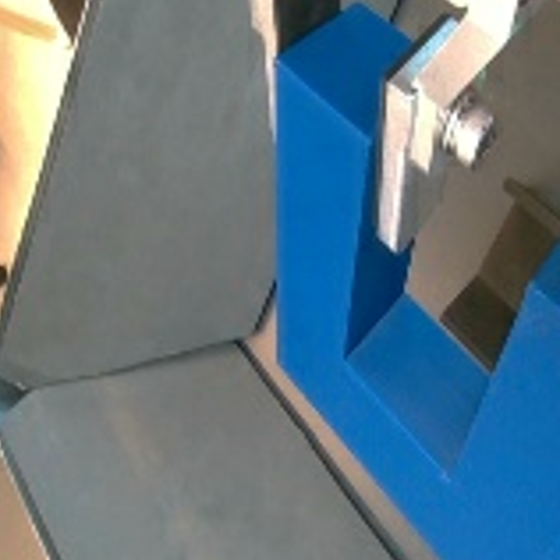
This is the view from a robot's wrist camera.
Operator: The point at 366,320 is how far from the camera?
Robot: 0.165 m
Operator: does the point at 86,487 sit closer to the lens than the point at 345,416 does
Robot: no
Operator: What distance separates the point at 345,416 from the point at 384,512?
Robot: 0.295 m
